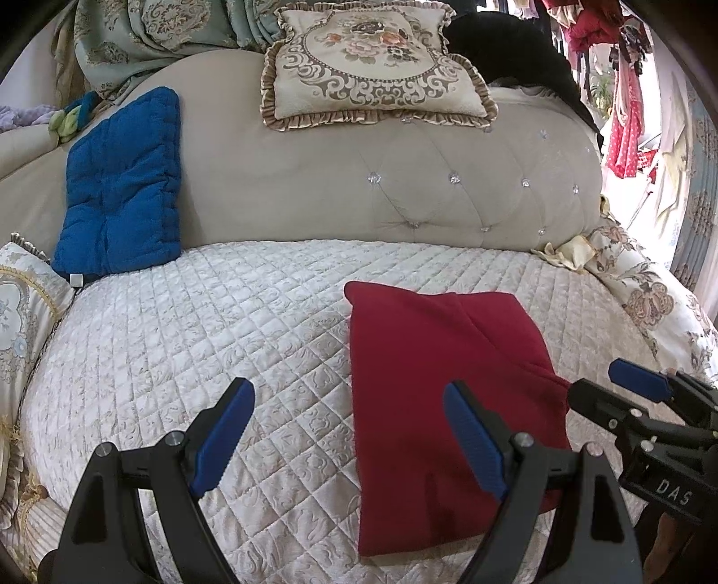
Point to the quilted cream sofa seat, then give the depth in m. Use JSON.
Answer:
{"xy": [225, 324], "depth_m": 0.357}

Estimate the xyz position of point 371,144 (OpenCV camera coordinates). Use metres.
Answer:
(0.044, -0.313, 0.467)

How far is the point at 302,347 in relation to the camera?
0.323 meters

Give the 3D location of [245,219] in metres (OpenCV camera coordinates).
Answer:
(-0.232, -0.198, 0.570)

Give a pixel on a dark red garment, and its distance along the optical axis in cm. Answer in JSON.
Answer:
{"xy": [426, 373], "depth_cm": 21.6}

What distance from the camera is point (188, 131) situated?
460mm

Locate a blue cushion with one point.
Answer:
(119, 189)

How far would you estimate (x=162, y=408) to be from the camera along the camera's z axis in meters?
0.239

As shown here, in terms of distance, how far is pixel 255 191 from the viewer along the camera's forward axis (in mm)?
535

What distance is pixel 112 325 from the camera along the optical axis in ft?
1.146

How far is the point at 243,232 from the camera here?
58.7 cm

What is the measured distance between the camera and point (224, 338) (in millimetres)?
333

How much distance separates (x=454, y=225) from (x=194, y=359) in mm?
519

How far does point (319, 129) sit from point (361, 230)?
229 mm

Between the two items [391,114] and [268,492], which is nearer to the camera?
[268,492]

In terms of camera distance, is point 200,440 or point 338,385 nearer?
point 200,440

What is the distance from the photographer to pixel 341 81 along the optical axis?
38.5 centimetres

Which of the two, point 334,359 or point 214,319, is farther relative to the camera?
point 214,319

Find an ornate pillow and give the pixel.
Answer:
(373,68)

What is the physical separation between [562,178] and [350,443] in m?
0.667

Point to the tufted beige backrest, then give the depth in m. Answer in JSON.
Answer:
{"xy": [404, 189], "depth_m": 0.492}

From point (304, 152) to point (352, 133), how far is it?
102mm
